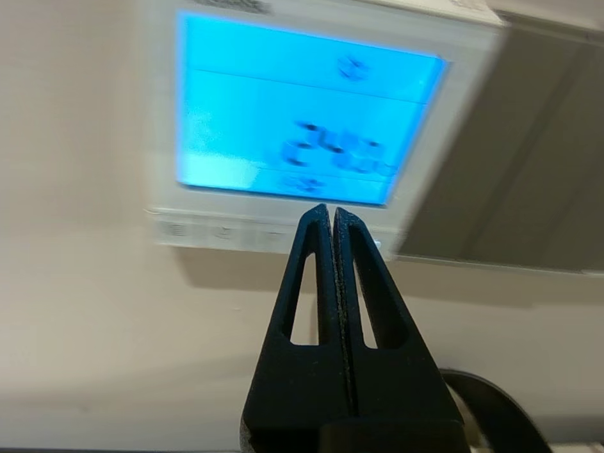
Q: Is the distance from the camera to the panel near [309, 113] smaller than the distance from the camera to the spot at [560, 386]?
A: Yes
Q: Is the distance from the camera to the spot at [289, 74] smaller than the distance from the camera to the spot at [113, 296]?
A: Yes
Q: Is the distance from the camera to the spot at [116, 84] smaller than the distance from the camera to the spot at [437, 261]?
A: Yes
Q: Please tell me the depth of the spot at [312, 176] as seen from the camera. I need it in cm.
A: The spot at [312, 176] has a depth from the camera of 12.5 centimetres.
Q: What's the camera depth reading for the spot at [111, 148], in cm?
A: The spot at [111, 148] appears at a camera distance of 13.3 centimetres.
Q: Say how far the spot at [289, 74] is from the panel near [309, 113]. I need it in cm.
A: From the spot at [289, 74] to the panel near [309, 113] it is 1.2 centimetres.
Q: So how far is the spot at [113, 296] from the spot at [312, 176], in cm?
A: Measured point to point, the spot at [113, 296] and the spot at [312, 176] are 11.4 centimetres apart.
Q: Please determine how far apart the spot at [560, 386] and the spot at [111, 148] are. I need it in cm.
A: The real-world distance between the spot at [560, 386] and the spot at [111, 148] is approximately 31.8 centimetres.
